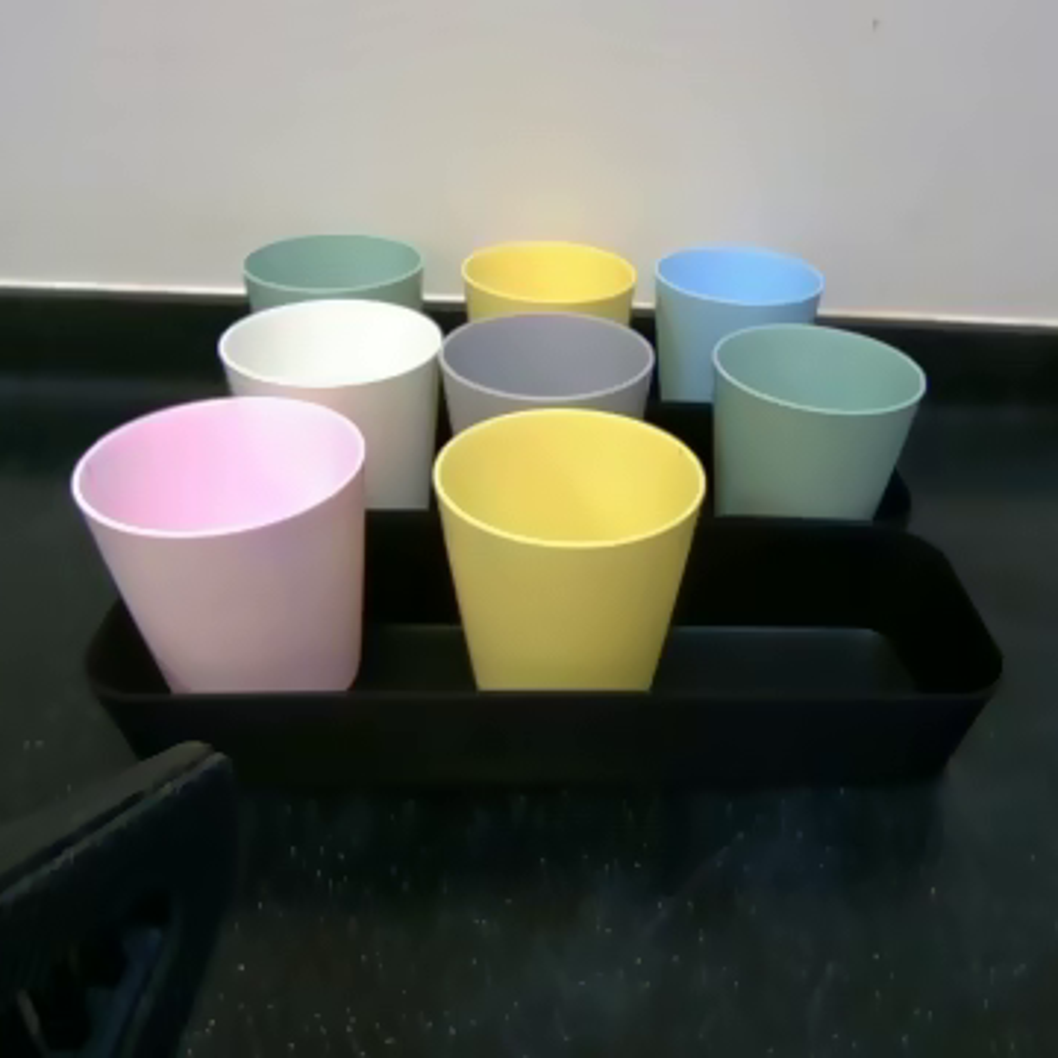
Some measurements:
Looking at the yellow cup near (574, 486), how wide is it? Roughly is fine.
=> Edge to edge, the yellow cup near (574, 486) spans 6 cm.
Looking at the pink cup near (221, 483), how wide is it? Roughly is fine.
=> Edge to edge, the pink cup near (221, 483) spans 7 cm.
